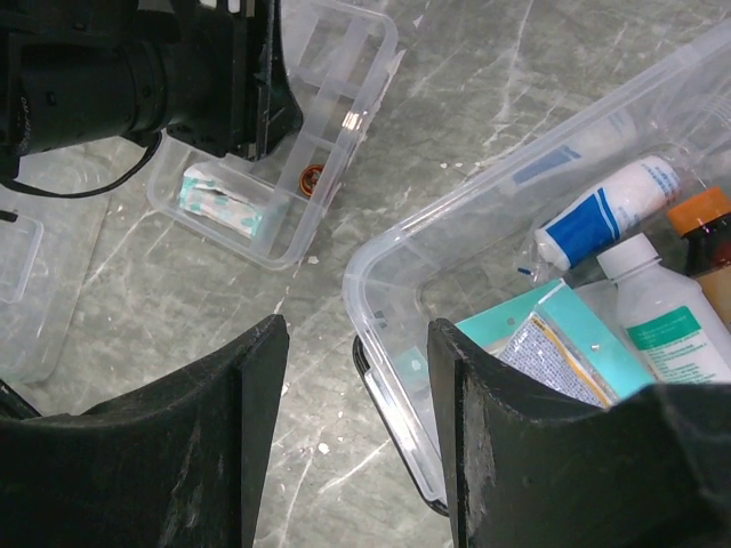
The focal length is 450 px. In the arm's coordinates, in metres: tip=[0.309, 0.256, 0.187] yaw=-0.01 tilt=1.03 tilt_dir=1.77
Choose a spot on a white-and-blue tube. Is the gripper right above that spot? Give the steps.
White-and-blue tube: at (605, 210)
Where the gripper would land: (449, 321)
Offset right in the image ~ 0.097 m
Offset up in the image ~ 0.064 m
Image right, in the arm's axes = (cos(yaw), sin(yaw)) = (cos(-0.01), sin(-0.01)) = (1.000, -0.010)
Image up, in the arm's axes = (-sin(yaw), cos(yaw)) = (0.010, 1.000)
Move = offset right * image right + offset up * image up = 0.097 * (1.000, -0.010) + 0.064 * (0.010, 1.000) = (0.098, 0.063) m
New position = tip + move = (0.309, 0.256) + (0.098, 0.063) = (0.407, 0.319) m
Length of the move = sqrt(0.098**2 + 0.063**2) = 0.117 m
Lined up (within 0.02 m)? 0.117 >= 0.02, so no
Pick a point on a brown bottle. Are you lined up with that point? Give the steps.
Brown bottle: at (711, 224)
Where the gripper would land: (449, 321)
Offset right in the image ~ 0.147 m
Offset up in the image ~ 0.052 m
Image right, in the arm's axes = (cos(yaw), sin(yaw)) = (cos(-0.01), sin(-0.01)) = (1.000, -0.010)
Image up, in the arm's axes = (-sin(yaw), cos(yaw)) = (0.010, 1.000)
Move = offset right * image right + offset up * image up = 0.147 * (1.000, -0.010) + 0.052 * (0.010, 1.000) = (0.148, 0.051) m
New position = tip + move = (0.309, 0.256) + (0.148, 0.051) = (0.457, 0.307) m
Length of the move = sqrt(0.148**2 + 0.051**2) = 0.157 m
Lined up (within 0.02 m)? 0.157 >= 0.02, so no
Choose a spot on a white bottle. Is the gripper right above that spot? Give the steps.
White bottle: at (667, 322)
Where the gripper would land: (449, 321)
Offset right in the image ~ 0.122 m
Offset up in the image ~ 0.000 m
Image right, in the arm's axes = (cos(yaw), sin(yaw)) = (cos(-0.01), sin(-0.01)) = (1.000, -0.010)
Image up, in the arm's axes = (-sin(yaw), cos(yaw)) = (0.010, 1.000)
Move = offset right * image right + offset up * image up = 0.122 * (1.000, -0.010) + 0.000 * (0.010, 1.000) = (0.122, -0.001) m
New position = tip + move = (0.309, 0.256) + (0.122, -0.001) = (0.431, 0.255) m
Length of the move = sqrt(0.122**2 + (-0.001)**2) = 0.122 m
Lined up (within 0.02 m)? 0.122 >= 0.02, so no
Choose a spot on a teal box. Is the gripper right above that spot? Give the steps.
Teal box: at (592, 335)
Where the gripper would land: (449, 321)
Offset right in the image ~ 0.086 m
Offset up in the image ~ -0.007 m
Image right, in the arm's axes = (cos(yaw), sin(yaw)) = (cos(-0.01), sin(-0.01)) = (1.000, -0.010)
Image up, in the arm's axes = (-sin(yaw), cos(yaw)) = (0.010, 1.000)
Move = offset right * image right + offset up * image up = 0.086 * (1.000, -0.010) + (-0.007) * (0.010, 1.000) = (0.086, -0.008) m
New position = tip + move = (0.309, 0.256) + (0.086, -0.008) = (0.395, 0.248) m
Length of the move = sqrt(0.086**2 + (-0.008)**2) = 0.086 m
Lined up (within 0.02 m)? 0.086 >= 0.02, so no
